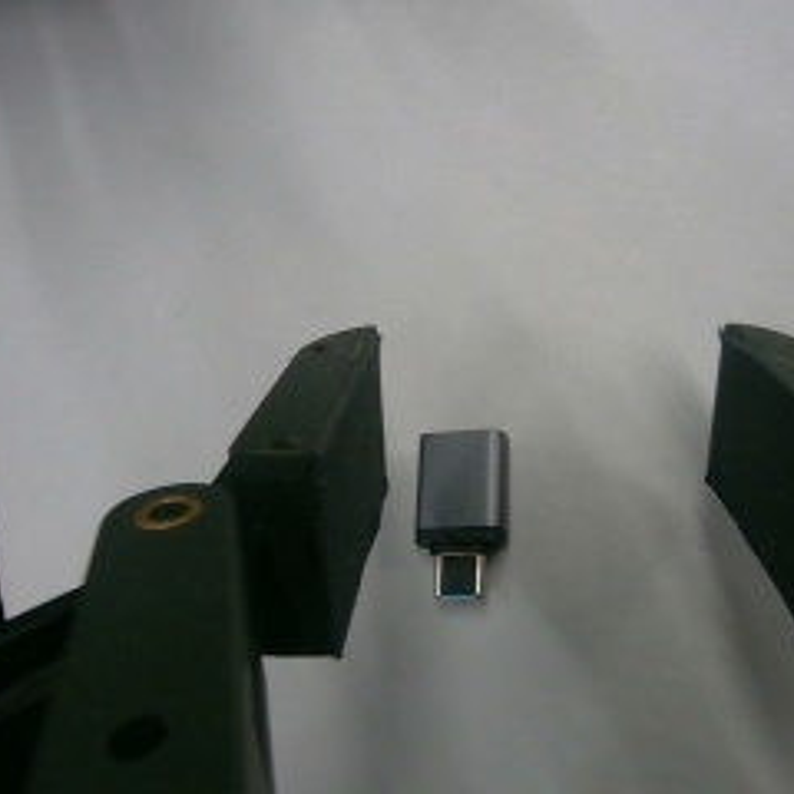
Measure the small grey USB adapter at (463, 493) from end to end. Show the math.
Actual span ≈ 2.6 cm
Edge pixels: (463, 431), (463, 597)
Apparent span = 597 − 431 = 166 px
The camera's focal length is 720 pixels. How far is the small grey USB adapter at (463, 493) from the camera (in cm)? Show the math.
Depth = focal length × actual span ÷ apparent span = 720 × 2.6 ÷ 166 = 11.3 cm
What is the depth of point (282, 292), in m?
0.144
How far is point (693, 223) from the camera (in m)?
0.130
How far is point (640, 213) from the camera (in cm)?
13.3
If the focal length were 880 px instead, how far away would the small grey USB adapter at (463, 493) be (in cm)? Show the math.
Depth = focal length × actual span ÷ apparent span = 880 × 2.6 ÷ 166 = 13.8 cm
